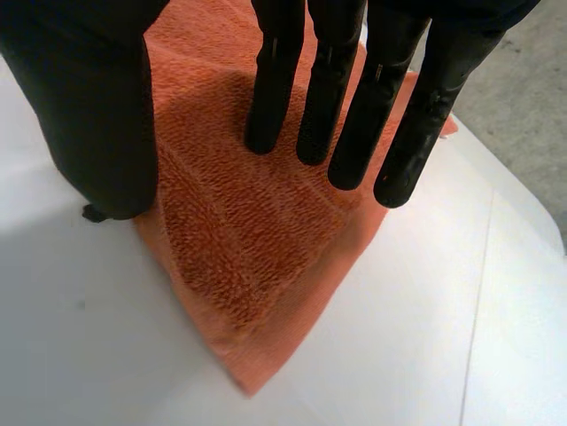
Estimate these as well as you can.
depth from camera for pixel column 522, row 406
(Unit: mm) Around 170 millimetres.
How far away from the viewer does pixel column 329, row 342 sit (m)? About 0.13 metres.
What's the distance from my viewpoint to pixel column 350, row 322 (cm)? Approximately 14 centimetres.
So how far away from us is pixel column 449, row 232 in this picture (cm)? Close to 24 centimetres.
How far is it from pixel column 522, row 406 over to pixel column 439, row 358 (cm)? Roughly 6 centimetres in a straight line.
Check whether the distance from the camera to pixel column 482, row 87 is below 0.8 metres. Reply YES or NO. YES.
